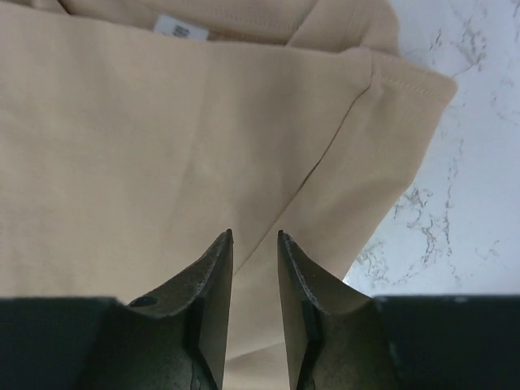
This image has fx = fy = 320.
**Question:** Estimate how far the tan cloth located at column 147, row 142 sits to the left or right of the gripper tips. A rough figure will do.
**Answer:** 5 cm left, roughly.

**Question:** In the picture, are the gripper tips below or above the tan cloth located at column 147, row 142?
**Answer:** The gripper tips appear below the tan cloth located at column 147, row 142 in the picture.

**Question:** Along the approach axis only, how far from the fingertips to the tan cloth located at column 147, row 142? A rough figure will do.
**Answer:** Roughly 4 cm ahead of the tips.

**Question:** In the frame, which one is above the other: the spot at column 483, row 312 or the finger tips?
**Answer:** The finger tips appear above the spot at column 483, row 312 in the frame.

